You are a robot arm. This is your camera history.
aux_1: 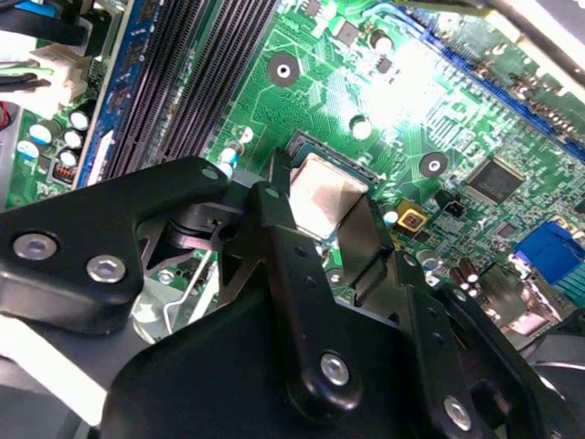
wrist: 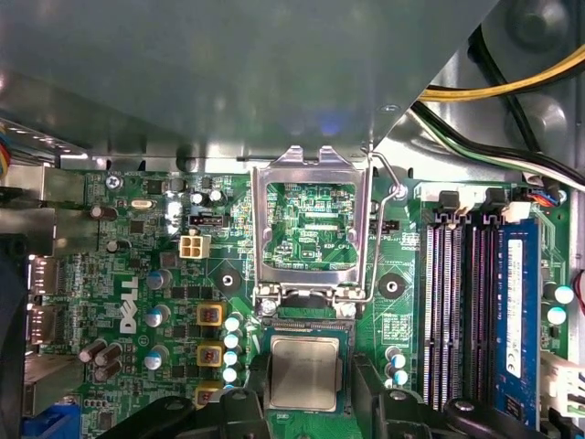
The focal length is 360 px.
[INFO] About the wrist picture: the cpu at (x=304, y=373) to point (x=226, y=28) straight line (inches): 5
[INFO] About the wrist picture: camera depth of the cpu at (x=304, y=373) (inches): 6
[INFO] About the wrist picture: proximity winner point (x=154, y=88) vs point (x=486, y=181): point (x=154, y=88)
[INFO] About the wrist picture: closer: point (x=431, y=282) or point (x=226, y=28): point (x=226, y=28)
